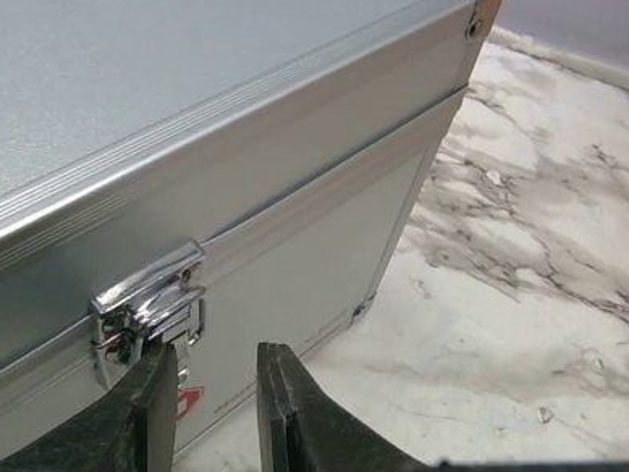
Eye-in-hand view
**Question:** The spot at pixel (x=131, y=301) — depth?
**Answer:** Roughly 131 millimetres.

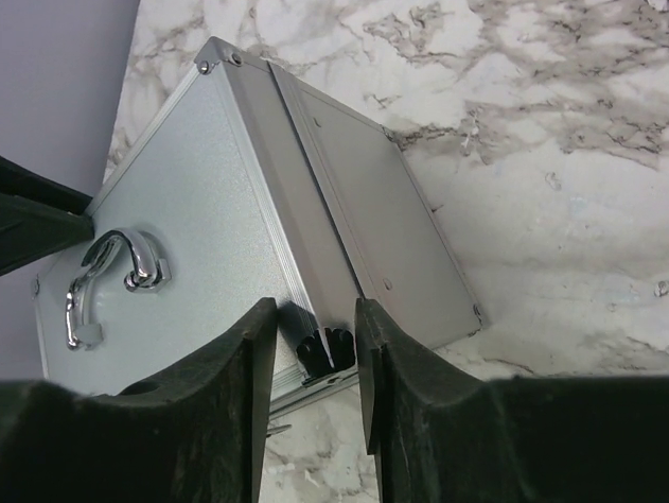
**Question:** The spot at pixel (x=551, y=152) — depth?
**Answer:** Roughly 244 millimetres.

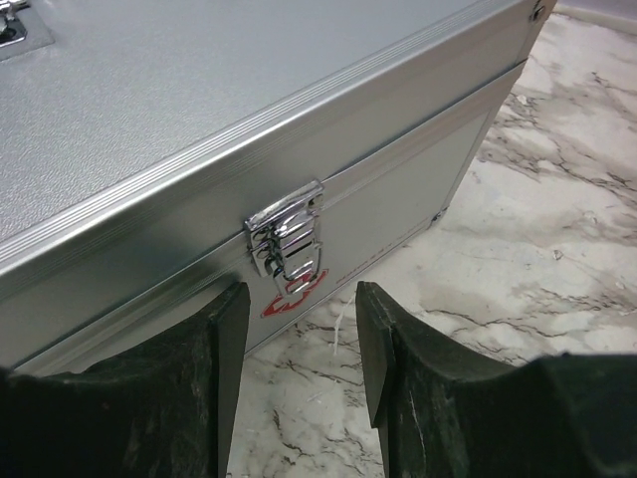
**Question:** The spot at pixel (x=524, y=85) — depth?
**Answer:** Roughly 345 millimetres.

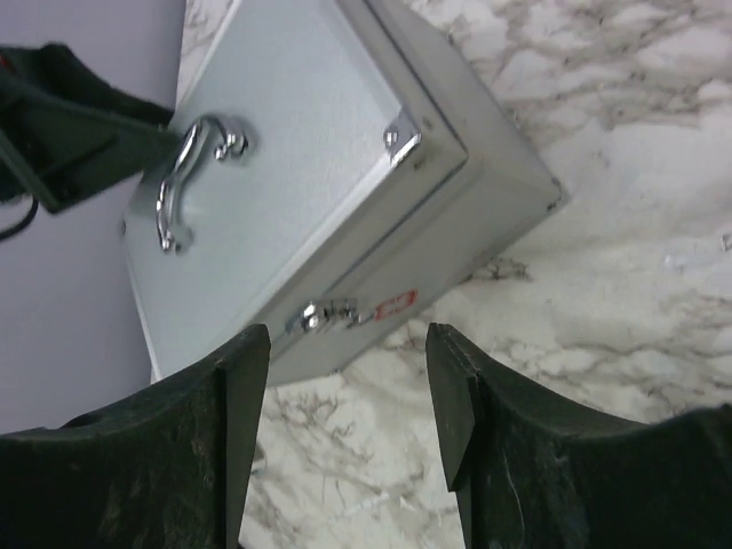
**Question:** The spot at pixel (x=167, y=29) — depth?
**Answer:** Roughly 628 millimetres.

